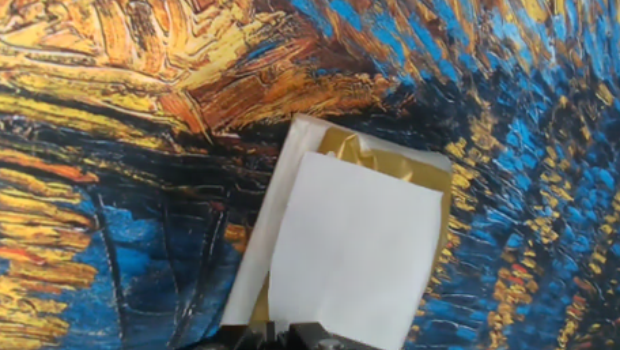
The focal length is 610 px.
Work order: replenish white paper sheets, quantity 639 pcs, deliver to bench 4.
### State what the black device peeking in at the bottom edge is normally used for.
gripping and picking up objects

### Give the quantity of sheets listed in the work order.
639 pcs

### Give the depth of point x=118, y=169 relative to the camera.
about 23.7 cm

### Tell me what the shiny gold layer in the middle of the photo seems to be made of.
plastic film or foil

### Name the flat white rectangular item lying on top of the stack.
a white sheet, like paper or a napkin

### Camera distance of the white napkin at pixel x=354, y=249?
about 23.5 cm

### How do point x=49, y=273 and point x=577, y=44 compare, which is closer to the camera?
point x=49, y=273

